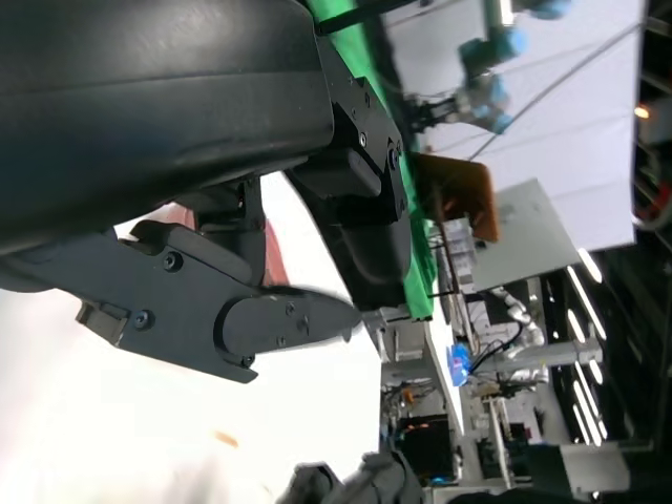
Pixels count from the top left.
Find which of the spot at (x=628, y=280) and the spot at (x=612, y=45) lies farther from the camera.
the spot at (x=628, y=280)

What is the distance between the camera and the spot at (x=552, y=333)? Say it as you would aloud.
five hundred sixteen centimetres

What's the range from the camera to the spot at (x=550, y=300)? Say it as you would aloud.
five hundred fifteen centimetres

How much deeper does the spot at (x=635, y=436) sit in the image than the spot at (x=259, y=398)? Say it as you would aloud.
four hundred twenty centimetres

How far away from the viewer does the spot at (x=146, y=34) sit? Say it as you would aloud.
six centimetres

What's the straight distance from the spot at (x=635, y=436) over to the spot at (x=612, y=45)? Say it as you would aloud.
four hundred seventy centimetres

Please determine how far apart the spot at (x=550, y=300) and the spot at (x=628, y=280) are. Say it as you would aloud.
ninety-one centimetres

